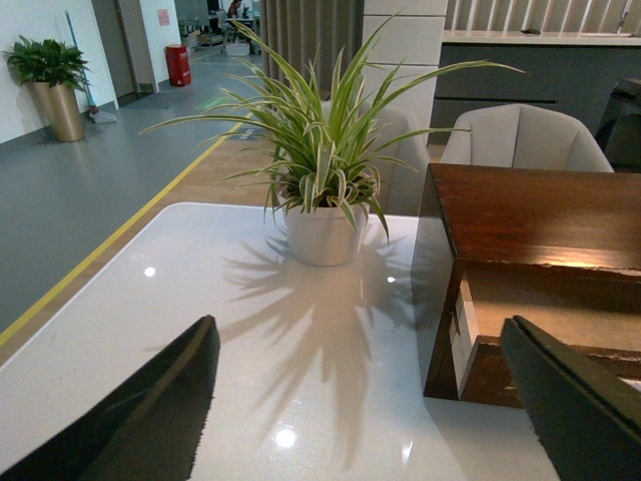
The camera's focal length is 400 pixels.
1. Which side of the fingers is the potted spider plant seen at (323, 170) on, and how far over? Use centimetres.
Left 0.4 centimeters
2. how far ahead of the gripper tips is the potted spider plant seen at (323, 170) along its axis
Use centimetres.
42.2 centimeters
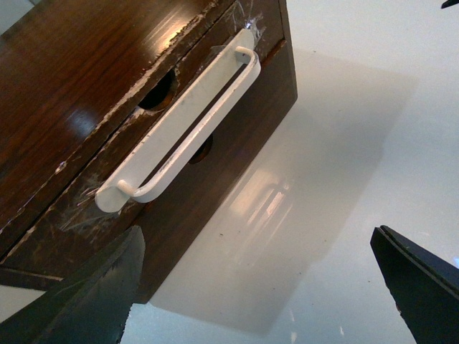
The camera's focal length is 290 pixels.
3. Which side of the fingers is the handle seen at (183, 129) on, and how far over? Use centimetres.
Left 4.8 centimeters
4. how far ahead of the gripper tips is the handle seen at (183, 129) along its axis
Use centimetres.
15.8 centimeters
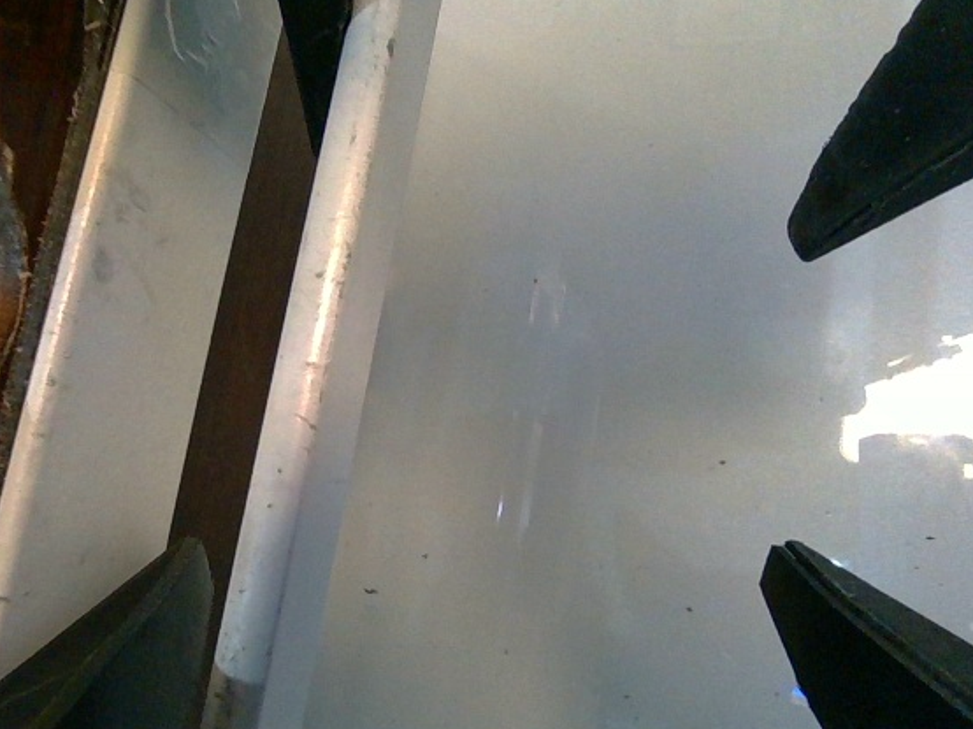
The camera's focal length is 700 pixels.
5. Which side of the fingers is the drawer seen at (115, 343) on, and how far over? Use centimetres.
Left 4.7 centimeters
